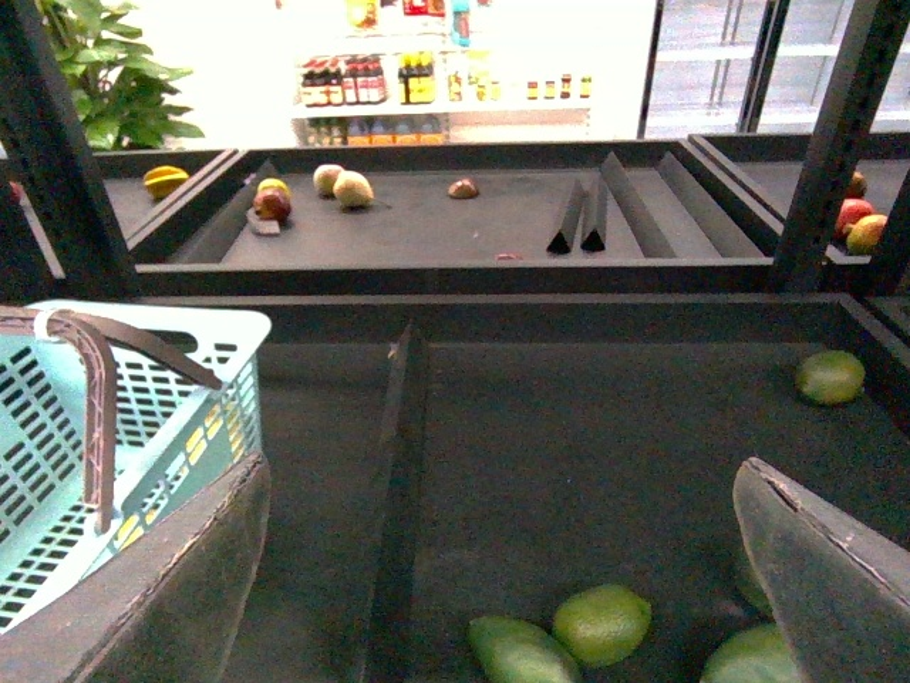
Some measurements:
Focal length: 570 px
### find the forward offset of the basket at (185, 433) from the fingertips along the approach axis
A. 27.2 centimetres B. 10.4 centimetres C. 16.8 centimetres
A

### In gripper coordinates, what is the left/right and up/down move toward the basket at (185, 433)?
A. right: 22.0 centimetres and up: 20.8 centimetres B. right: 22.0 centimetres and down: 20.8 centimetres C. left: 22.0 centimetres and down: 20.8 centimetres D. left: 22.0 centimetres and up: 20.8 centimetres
C

